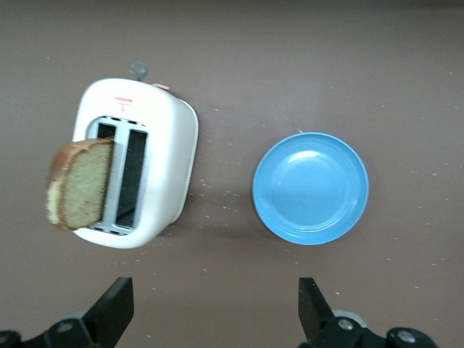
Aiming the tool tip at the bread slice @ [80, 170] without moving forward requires 15.8 centimetres left and 5.7 centimetres up.
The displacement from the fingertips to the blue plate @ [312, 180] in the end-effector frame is 14.7 centimetres right, 2.6 centimetres up and 33.8 centimetres forward.
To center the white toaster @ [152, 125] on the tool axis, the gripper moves 9.2 centimetres left and 11.0 centimetres up.
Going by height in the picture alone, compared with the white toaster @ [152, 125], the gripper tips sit lower.
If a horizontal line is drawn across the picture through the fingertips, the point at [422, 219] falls above it.
